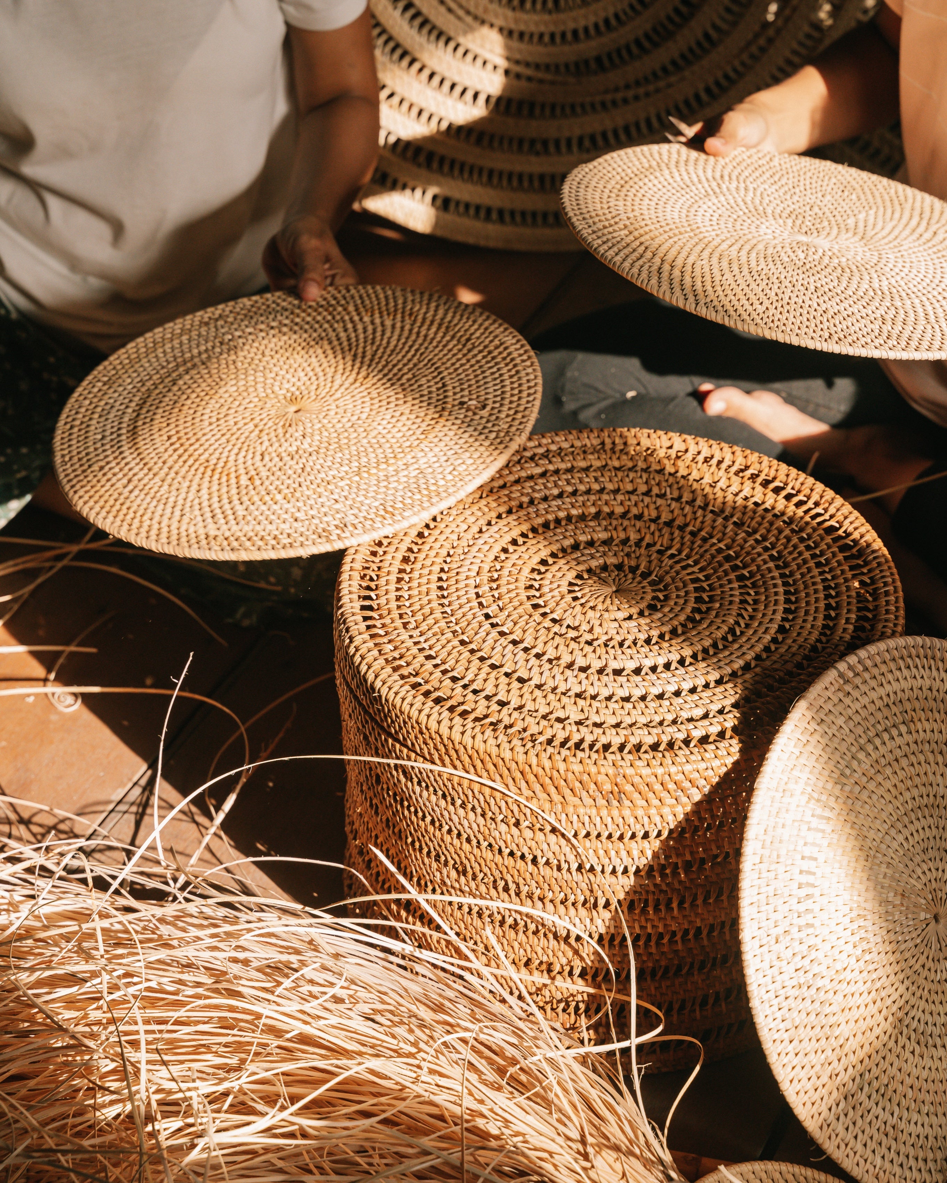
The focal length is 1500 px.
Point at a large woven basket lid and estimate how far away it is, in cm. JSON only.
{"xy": [295, 421], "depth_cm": 112.8}
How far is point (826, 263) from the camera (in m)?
1.099
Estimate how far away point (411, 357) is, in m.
1.192
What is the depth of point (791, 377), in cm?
142.7
